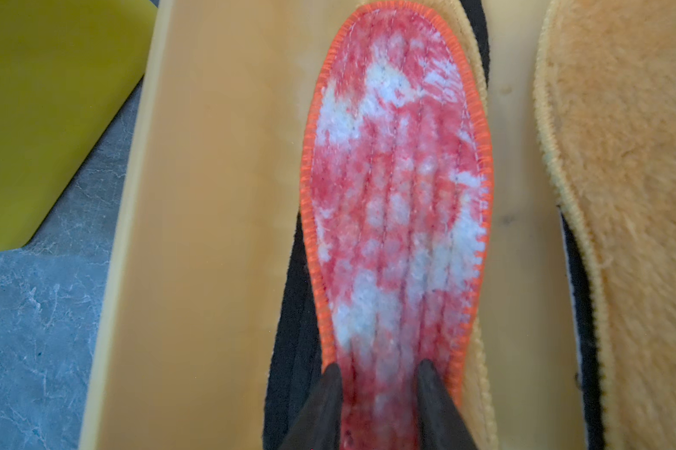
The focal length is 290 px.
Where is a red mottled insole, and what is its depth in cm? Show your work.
Pixel: (398, 180)
Opposite edges: (304, 241), (486, 241)
Size in the image = 486 − 304 = 182 px
Physical size ≈ 6.0 cm
Depth = focal length × physical size / size in the image = 290 × 6.0 / 182 = 9.6 cm
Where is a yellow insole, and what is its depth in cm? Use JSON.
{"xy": [462, 43], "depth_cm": 11.4}
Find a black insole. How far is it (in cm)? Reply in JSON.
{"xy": [293, 333], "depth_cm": 11.8}
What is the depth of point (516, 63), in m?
0.124
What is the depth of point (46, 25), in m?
0.162
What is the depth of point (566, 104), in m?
0.110
